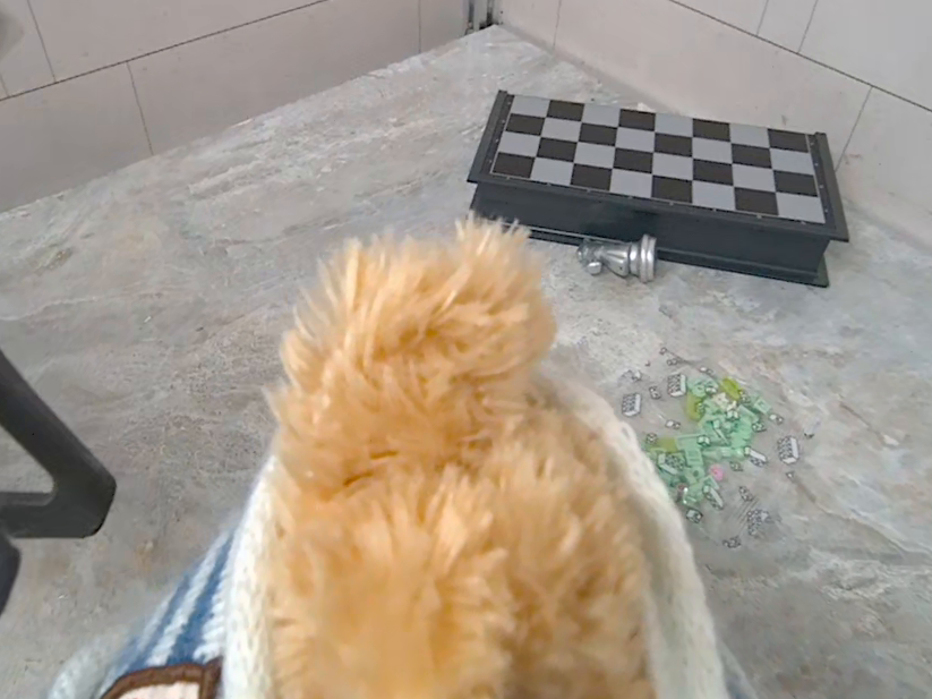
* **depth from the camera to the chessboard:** 533 millimeters.
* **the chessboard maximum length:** 247 millimeters.
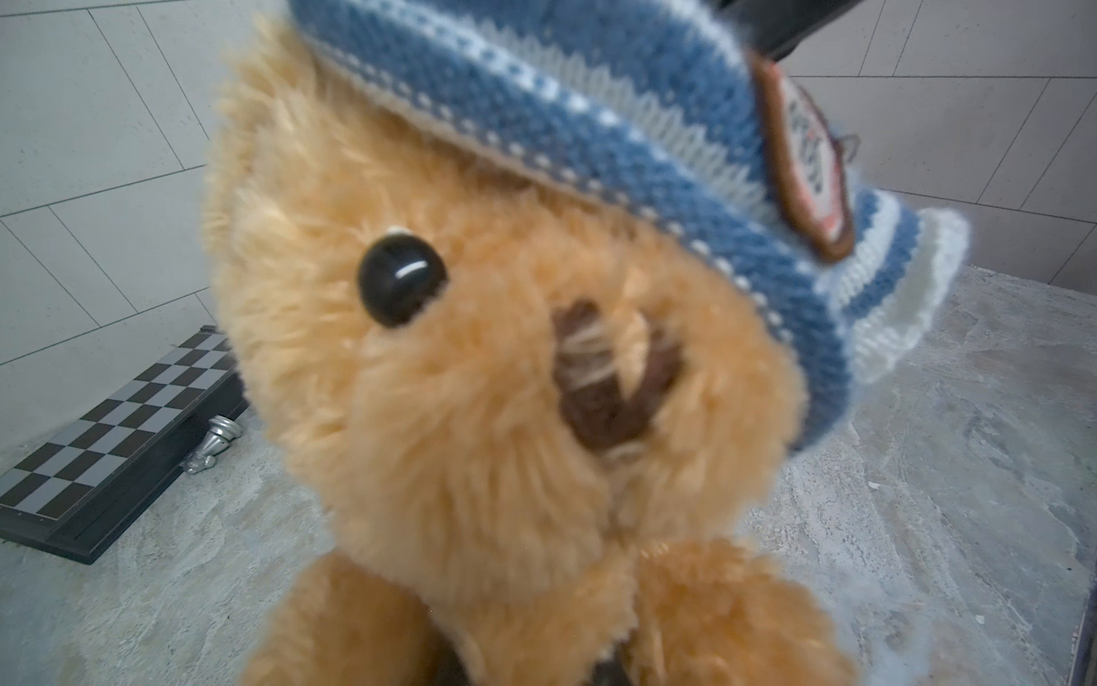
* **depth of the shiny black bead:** 55 millimeters.
